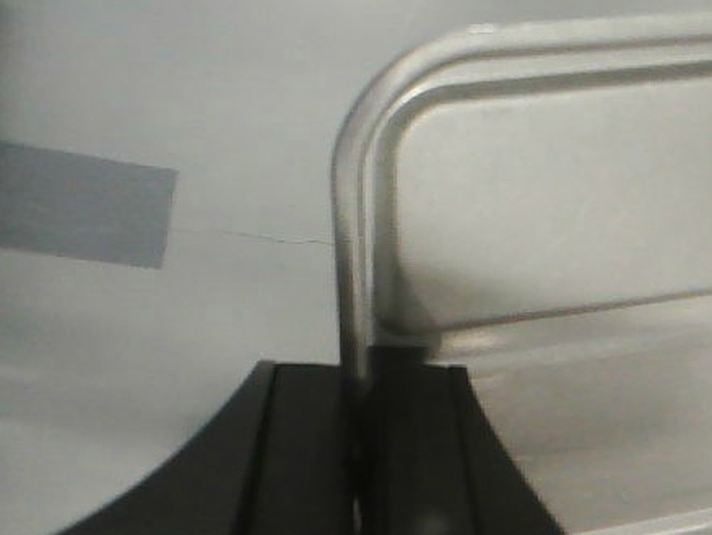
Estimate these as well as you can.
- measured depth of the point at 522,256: 13.9 centimetres.
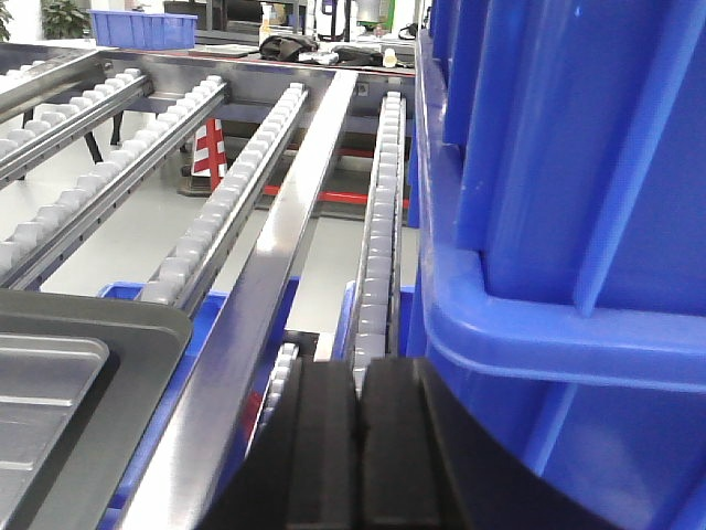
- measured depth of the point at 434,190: 25.3 centimetres.
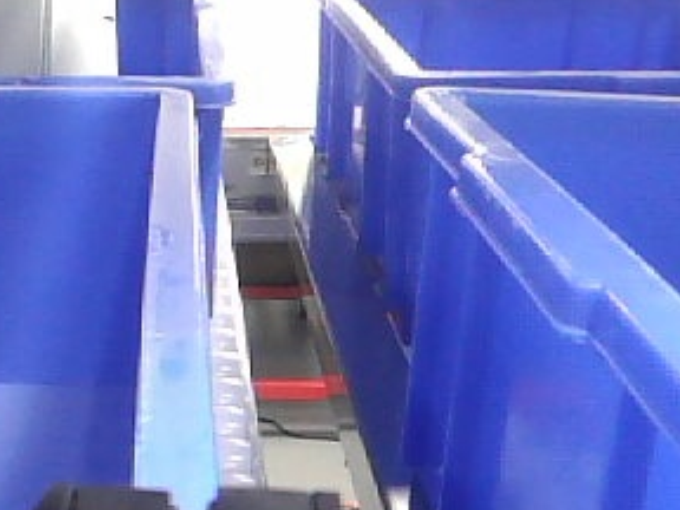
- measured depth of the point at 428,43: 109.9 centimetres.
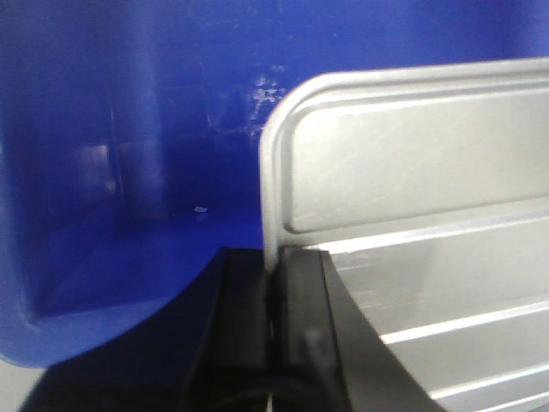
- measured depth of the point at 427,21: 33.5 centimetres.
